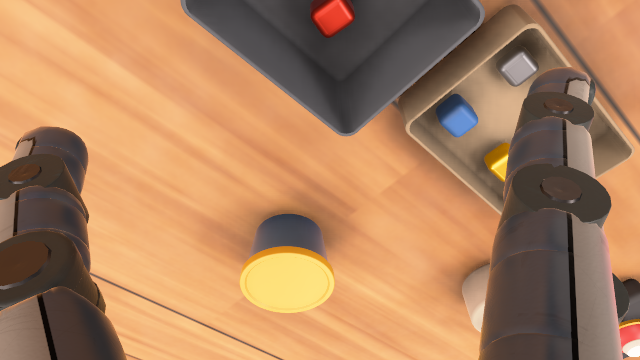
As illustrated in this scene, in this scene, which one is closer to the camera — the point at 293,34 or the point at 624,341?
the point at 293,34

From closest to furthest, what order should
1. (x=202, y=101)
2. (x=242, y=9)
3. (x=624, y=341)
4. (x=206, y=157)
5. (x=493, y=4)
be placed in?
(x=242, y=9) < (x=493, y=4) < (x=202, y=101) < (x=206, y=157) < (x=624, y=341)

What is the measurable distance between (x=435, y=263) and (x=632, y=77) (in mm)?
271

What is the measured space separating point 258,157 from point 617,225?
1.312 feet

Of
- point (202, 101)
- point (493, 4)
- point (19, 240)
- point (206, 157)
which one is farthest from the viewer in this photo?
point (206, 157)

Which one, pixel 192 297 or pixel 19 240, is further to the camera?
pixel 192 297

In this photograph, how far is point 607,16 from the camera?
0.360 meters

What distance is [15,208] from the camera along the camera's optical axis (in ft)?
0.289

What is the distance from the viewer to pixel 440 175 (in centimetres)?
45.7

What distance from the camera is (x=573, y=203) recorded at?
0.071 meters

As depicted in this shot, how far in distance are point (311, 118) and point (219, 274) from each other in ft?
0.787

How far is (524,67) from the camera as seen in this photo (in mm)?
363

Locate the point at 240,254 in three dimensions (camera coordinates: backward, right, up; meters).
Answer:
(-0.522, -0.090, -0.085)

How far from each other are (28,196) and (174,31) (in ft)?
0.978

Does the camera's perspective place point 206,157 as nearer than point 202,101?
No

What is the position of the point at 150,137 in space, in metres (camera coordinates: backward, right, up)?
(-0.420, -0.155, 0.039)

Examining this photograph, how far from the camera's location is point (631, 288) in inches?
21.83

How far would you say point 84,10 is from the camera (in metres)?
0.347

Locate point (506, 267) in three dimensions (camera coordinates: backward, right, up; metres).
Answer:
(-0.065, 0.026, -0.012)

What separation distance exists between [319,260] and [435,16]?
23.7cm

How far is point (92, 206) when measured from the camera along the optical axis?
0.471 m

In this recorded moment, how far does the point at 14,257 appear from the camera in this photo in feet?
0.253

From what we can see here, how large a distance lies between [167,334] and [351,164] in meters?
0.368
